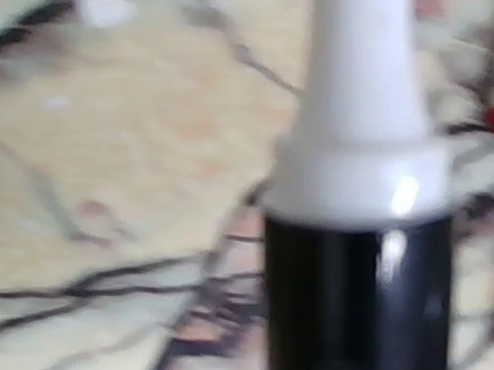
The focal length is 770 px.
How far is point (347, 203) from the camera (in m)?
0.05
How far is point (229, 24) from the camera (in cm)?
23.8
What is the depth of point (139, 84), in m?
0.22
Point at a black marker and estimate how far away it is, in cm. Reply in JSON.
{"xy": [358, 265], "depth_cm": 5.2}
